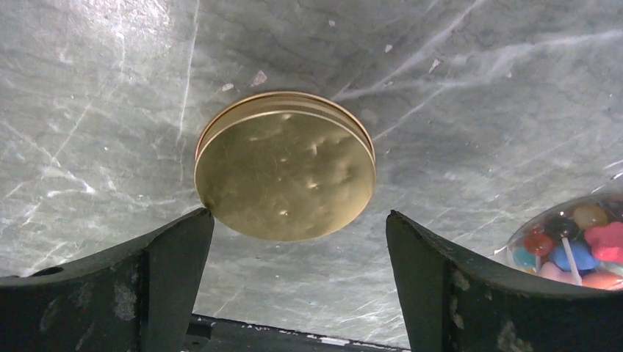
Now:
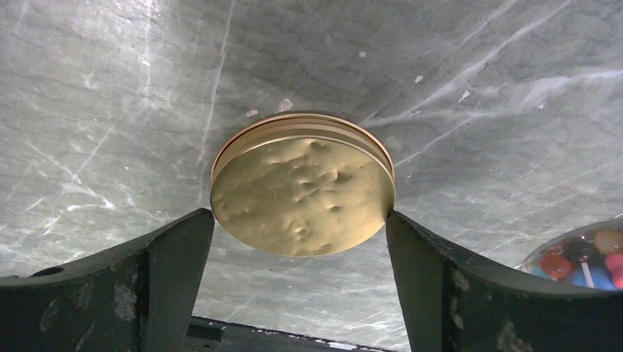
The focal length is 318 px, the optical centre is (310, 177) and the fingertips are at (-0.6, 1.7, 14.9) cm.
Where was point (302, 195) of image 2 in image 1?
[284, 174]
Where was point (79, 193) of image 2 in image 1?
[59, 177]
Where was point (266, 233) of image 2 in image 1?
[252, 217]
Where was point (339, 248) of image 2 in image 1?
[324, 232]
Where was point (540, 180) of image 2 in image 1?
[515, 154]
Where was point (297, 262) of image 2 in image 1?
[282, 249]
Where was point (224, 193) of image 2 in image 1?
[208, 174]
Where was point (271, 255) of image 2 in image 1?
[257, 241]
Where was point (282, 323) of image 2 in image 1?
[272, 317]
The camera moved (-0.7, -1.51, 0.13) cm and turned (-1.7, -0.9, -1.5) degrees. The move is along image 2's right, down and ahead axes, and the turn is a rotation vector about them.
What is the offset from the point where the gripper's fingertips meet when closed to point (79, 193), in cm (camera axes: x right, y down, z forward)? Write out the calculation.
Same point in image 1: (59, 177)
Lens distortion: small
With the camera's turn undone = (59, 177) rotated by (1.7, 0.9, 1.5) degrees = (67, 161)
Disparity in y = 161 − 193 = -32 px
Pixels from centre = 161 − 177 = -16 px
Depth = (focal length × move down − pixels from centre × move ahead) / disparity = (318 × (-1.51) − (-16) × 0.13) / (-32) = (-480.18 − (-2.08)) / (-32) = -478.1 / (-32) = 14.9 cm
Right of the camera ≈ -11.0 cm
Down from the camera ≈ 0.7 cm
From the fingertips = (right, down, depth) − fingertips = (-11.0, 0.7, 14.9) − (-0.6, 1.7, 14.9) = (-10.4, -1.0, 0.0) cm
Is that point where the fingertips would close? no
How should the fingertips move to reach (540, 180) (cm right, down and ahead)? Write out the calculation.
Same point in image 1: (515, 154)
Lens distortion: small
With the camera's turn undone = (515, 154) rotated by (1.7, 0.9, 1.5) degrees = (523, 150)
Disparity in y = 150 − 180 = -30 px
Pixels from centre = 150 − 177 = -27 px
Depth = (focal length × move down − pixels from centre × move ahead) / disparity = (318 × (-1.51) − (-27) × 0.13) / (-30) = (-480.18 − (-3.51)) / (-30) = -476.67 / (-30) = 15.9 cm
Right of the camera = (x − centre x) × depth / focal length = (540 − 310) × 15.9 / 318 = 11.5 cm
Down from the camera = (y − centre y) × depth / focal length = (180 − 177) × 15.9 / 318 = 0.2 cm
From the fingertips = (right, down, depth) − fingertips = (11.5, 0.2, 15.9) − (-0.6, 1.7, 14.9) = (12.1, -1.5, 1.0) cm
Is that point where the fingertips would close? no
